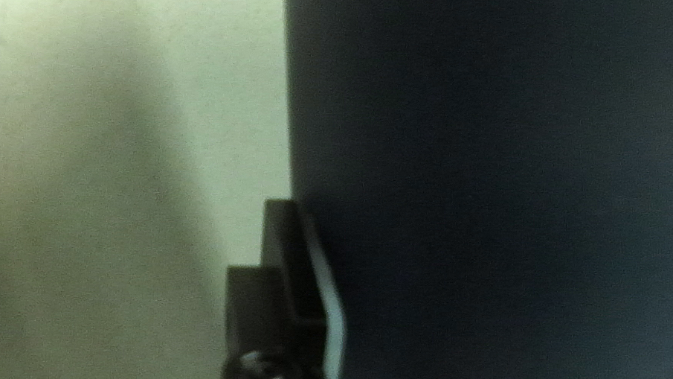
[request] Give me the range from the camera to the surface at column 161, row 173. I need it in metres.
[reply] 0.209 m.
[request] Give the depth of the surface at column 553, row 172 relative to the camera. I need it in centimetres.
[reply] 11.2 cm.
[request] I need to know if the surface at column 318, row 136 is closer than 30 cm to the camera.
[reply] Yes.
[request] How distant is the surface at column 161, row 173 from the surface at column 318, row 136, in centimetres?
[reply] 9.1 cm.
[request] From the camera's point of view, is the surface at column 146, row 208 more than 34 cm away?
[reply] No.
